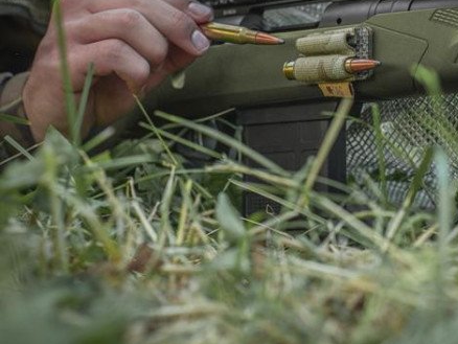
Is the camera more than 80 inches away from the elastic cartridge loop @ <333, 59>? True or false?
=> False.
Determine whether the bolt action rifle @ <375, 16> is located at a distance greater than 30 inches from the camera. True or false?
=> True.
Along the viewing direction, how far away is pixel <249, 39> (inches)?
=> Approximately 43.9 inches.
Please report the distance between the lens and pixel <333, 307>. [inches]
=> Approximately 27.9 inches.
